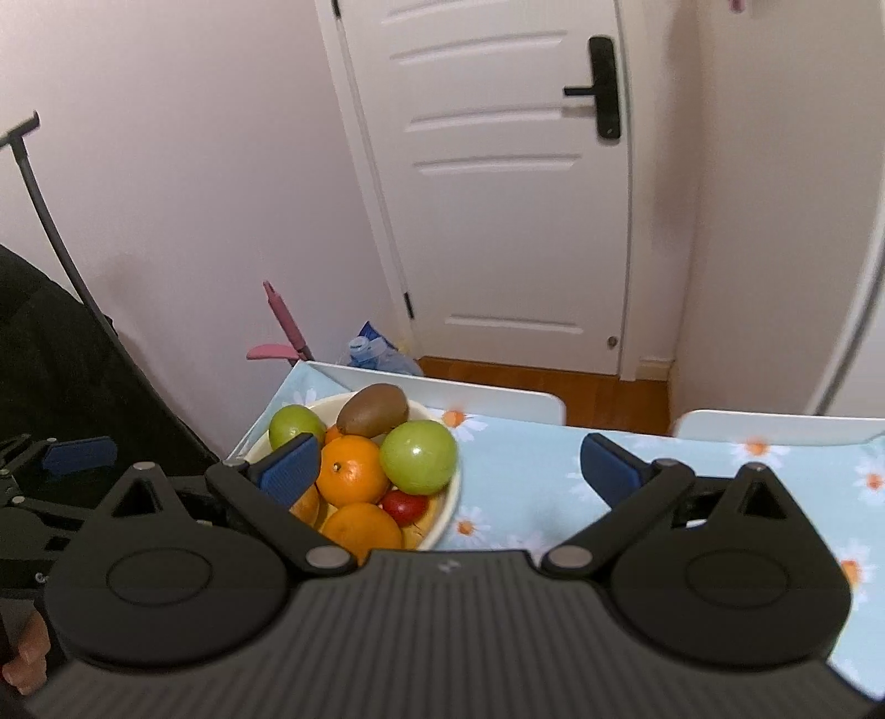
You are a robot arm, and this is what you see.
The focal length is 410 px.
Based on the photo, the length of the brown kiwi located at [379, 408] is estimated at 62 mm.
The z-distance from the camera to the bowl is 276 mm.
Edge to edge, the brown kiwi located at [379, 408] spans 40 mm.
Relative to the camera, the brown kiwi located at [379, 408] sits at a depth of 326 mm.
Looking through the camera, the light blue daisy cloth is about 306 mm away.
